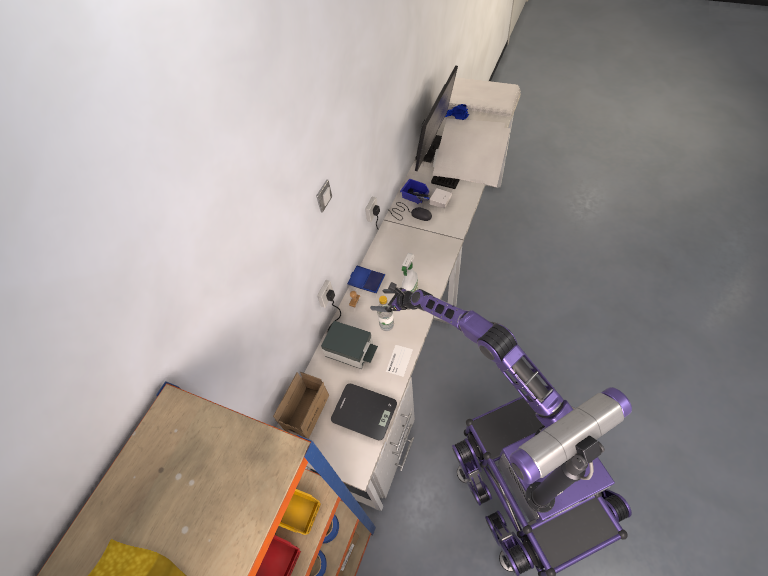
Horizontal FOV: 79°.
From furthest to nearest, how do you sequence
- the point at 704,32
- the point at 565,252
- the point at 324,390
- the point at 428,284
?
1. the point at 704,32
2. the point at 565,252
3. the point at 428,284
4. the point at 324,390

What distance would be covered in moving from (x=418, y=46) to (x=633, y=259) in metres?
1.909

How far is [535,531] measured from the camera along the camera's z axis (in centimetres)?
171.8

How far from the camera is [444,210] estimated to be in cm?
235.2

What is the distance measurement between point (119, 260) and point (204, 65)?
1.447 ft

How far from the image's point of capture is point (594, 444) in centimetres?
100.8

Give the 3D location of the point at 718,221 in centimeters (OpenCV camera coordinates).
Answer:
(223.0, -44.3, 311.0)

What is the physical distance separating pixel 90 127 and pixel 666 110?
13.881 feet

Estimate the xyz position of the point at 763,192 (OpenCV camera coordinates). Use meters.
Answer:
(2.616, -0.658, 3.217)

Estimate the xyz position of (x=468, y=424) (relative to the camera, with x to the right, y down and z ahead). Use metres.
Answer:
(0.353, 0.570, 1.947)

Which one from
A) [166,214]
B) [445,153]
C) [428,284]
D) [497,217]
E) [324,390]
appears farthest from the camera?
[497,217]

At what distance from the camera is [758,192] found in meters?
3.220

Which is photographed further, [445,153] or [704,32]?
[704,32]

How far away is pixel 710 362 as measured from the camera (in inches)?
101.64

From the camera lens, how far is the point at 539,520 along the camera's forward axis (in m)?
1.473

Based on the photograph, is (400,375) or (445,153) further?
(445,153)

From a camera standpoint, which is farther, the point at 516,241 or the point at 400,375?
the point at 516,241

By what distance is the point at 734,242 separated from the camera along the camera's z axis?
300.8 centimetres

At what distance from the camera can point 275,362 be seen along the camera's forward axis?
5.504 ft

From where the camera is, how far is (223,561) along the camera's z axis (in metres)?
0.902

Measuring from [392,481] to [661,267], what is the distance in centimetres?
211.9

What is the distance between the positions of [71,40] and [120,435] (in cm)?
79.1

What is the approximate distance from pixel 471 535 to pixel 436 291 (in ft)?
3.857
